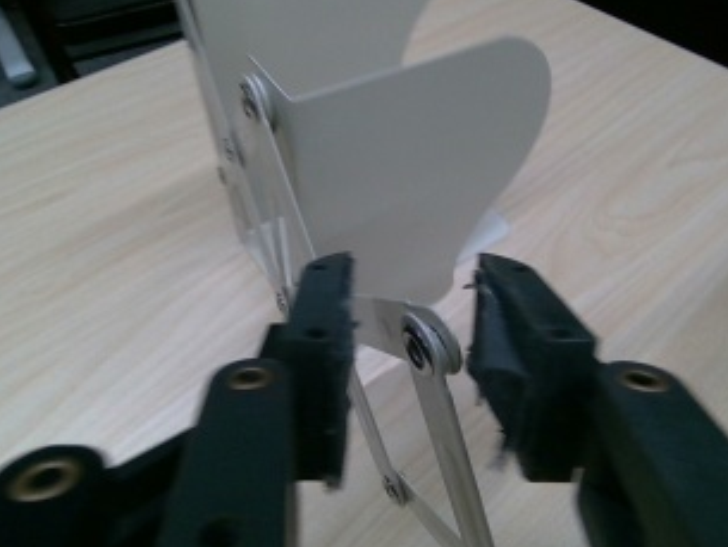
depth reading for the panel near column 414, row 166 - 168 millimeters
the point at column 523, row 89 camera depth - 166 millimeters
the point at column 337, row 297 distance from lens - 92 millimeters
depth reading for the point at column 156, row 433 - 230 millimeters
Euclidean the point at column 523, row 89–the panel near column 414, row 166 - 43 millimeters
